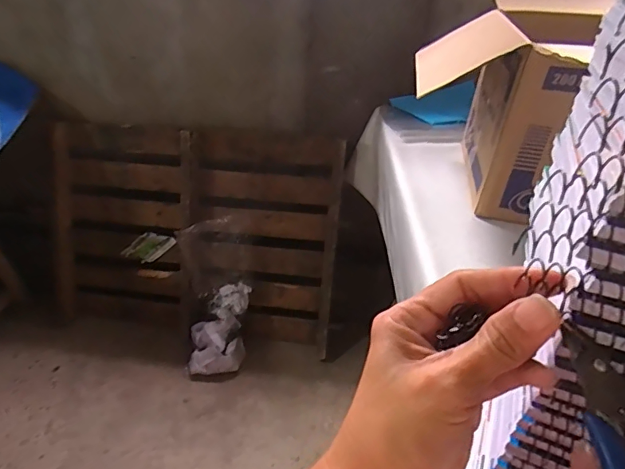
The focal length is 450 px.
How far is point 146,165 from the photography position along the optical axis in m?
1.406

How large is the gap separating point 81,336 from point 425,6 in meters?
1.455

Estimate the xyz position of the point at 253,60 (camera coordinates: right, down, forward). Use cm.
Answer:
(-18.5, -54.2, 137.0)

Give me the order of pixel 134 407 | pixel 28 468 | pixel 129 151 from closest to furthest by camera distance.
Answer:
pixel 28 468 → pixel 134 407 → pixel 129 151

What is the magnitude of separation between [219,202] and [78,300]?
0.615m

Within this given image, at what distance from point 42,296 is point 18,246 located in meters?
0.194

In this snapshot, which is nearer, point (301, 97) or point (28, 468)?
point (28, 468)

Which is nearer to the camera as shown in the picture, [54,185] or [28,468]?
[28,468]

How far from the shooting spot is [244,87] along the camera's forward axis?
4.671 feet

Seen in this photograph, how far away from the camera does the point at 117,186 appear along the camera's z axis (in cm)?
143.6

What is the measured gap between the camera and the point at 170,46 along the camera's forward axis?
1.279m

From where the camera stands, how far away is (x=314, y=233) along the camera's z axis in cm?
145.8

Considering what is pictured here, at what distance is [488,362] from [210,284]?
4.264ft

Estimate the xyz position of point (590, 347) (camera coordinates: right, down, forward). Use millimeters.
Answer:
(110, 45, 195)

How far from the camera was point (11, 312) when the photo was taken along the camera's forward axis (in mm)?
1393

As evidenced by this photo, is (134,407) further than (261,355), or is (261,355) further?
(261,355)

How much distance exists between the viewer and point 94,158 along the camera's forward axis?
1.397m

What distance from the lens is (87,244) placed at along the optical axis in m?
1.491

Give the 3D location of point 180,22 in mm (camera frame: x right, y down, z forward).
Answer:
(-384, -615, 1250)

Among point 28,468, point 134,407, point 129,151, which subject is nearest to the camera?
point 28,468

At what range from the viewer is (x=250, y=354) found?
4.824ft

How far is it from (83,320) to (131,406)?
0.369 metres

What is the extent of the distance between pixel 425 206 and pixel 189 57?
0.900 metres
